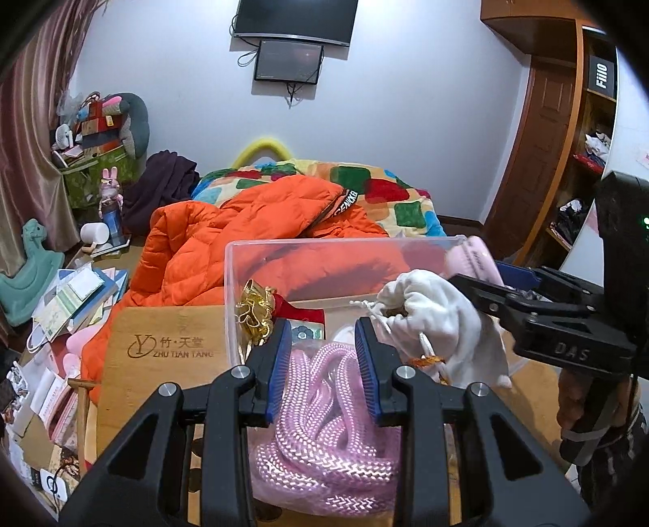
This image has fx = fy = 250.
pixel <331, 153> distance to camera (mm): 1650
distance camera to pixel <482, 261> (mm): 139
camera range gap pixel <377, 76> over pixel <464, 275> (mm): 1177
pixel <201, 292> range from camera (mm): 256
